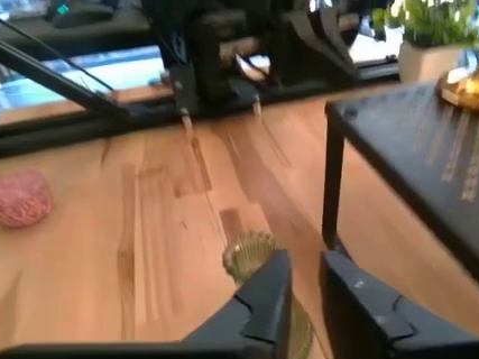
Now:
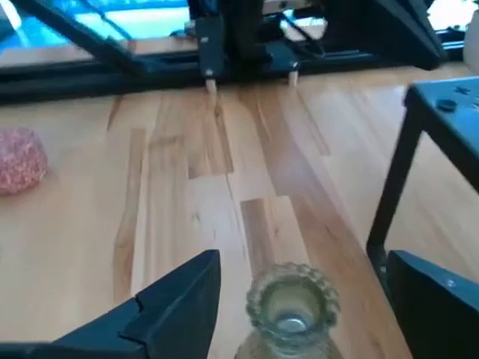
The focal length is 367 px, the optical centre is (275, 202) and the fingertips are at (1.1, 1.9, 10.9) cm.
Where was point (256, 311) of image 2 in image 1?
[234, 272]
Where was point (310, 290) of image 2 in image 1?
[268, 248]
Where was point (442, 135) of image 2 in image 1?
[352, 137]
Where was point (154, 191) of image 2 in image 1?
[146, 210]
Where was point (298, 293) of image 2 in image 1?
[257, 256]
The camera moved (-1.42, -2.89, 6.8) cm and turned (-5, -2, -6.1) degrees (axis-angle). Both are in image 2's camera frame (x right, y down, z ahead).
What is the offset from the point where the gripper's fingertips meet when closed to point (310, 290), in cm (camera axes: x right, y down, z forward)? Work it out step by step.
Same point in image 1: (268, 248)
Lens distortion: small
Corrected for the turn = (268, 248) rotated by (5, 2, 6.1) degrees = (278, 215)
Disparity in y = 215 - 290 = -75 px
Pixels from centre = 215 - 202 = 13 px
Depth = (focal length · move down - pixels from centre · move ahead) / disparity = (367 · (-2.89) - 13 · 6.8) / (-75) = (-1060.63 - 88.4) / (-75) = -1149.03 / (-75) = 15.3 cm
Right of the camera = (x - centre x) · depth / focal length = (310 - 275) · 15.3 / 367 = 1.5 cm
Down from the camera = (y - centre y) · depth / focal length = (290 - 202) · 15.3 / 367 = 3.7 cm
Offset = (right, down, depth) - fingertips = (1.5, 3.7, 15.3) - (1.1, 1.9, 10.9) = (0.4, 1.8, 4.4) cm
Between the fingers? no
